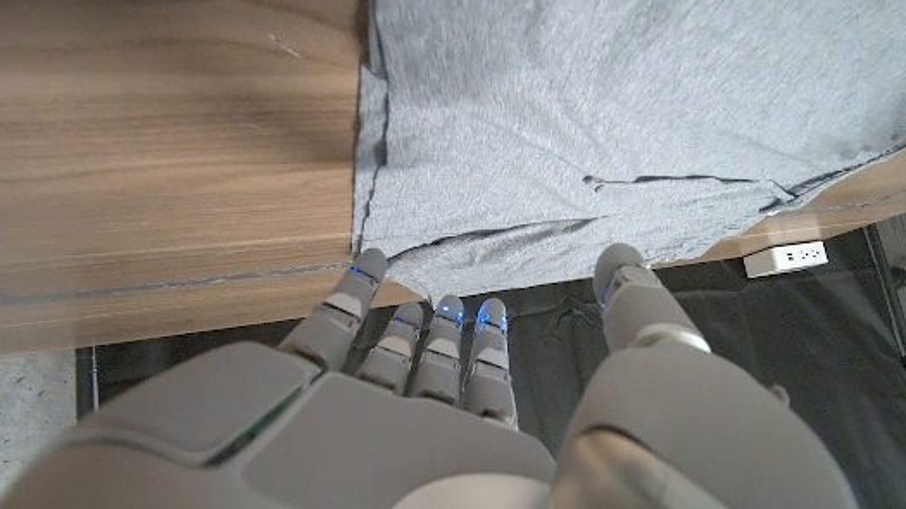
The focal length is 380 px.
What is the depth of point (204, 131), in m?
0.18
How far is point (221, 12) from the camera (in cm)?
13.0
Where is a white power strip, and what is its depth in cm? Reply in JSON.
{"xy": [782, 259], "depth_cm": 78.3}
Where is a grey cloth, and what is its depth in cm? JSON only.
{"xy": [594, 114], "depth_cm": 21.0}
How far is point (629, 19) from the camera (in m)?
0.15
